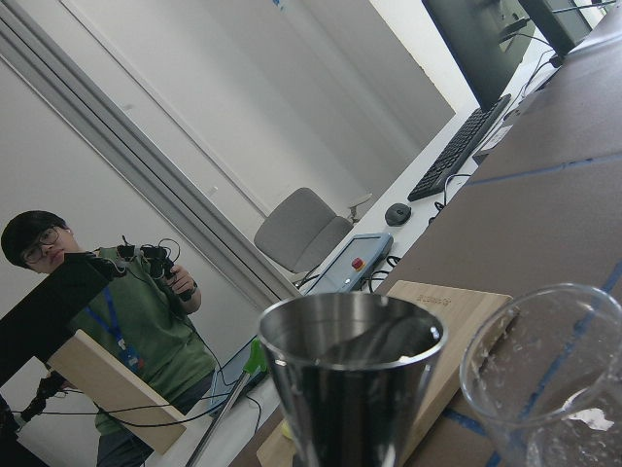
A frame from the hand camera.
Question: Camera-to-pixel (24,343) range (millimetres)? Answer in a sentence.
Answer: From where the picture was taken, pixel (24,343) is about 1122 mm away.

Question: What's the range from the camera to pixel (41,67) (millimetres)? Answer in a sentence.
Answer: Looking through the camera, pixel (41,67) is about 602 mm away.

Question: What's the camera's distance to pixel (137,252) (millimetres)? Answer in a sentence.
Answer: The estimated depth of pixel (137,252) from the camera is 1249 mm.

